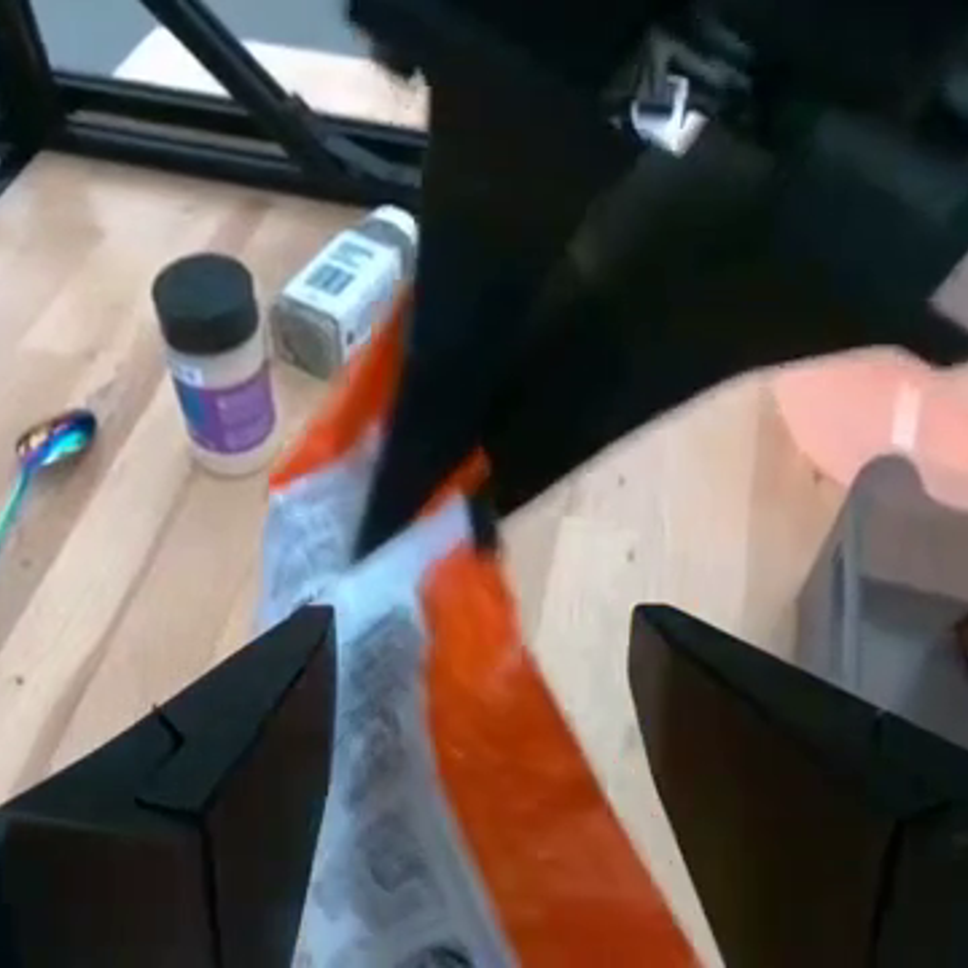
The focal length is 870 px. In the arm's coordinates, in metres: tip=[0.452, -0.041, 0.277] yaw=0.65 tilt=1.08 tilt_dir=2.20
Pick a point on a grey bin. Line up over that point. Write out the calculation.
Grey bin: at (904, 539)
Where the gripper would land: (481, 637)
Gap right in the picture ≈ 0.222 m
Gap up in the picture ≈ 0.180 m
Picture right, in the arm's axes = (cos(yaw), sin(yaw)) = (cos(0.65), sin(0.65)) = (0.796, 0.605)
Picture up, in the arm's axes = (-sin(yaw), cos(yaw)) = (-0.605, 0.796)
Move = gap right × picture right + gap up × picture up = 0.222 × (0.796, 0.605) + 0.180 × (-0.605, 0.796) = (0.068, 0.278) m
Target = tip + move = (0.452, -0.041) + (0.068, 0.278) = (0.520, 0.237) m
Length of the move = √(0.068² + 0.278²) = 0.286 m
Already lined up (within 0.02 m)? 0.286 ≥ 0.02, so no
